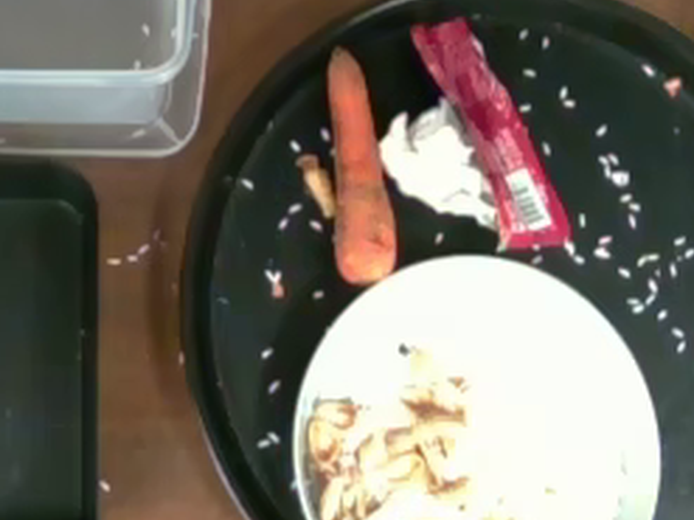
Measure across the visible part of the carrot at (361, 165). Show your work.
Physical size: about 11.6 cm
Edge pixels: (357, 65), (367, 281)
Size in the image = sqrt((367 - 357)^2 + (281 - 65)^2) = 216 px
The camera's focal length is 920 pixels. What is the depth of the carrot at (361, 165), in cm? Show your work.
Depth = focal length * physical size / size in the image = 920 * 11.6 / 216 = 49.4 cm
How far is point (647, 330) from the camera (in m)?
0.49
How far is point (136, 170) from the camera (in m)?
0.47
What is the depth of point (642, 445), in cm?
46.0
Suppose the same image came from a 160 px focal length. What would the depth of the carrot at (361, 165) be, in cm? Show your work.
Depth = focal length * physical size / size in the image = 160 * 11.6 / 216 = 8.6 cm
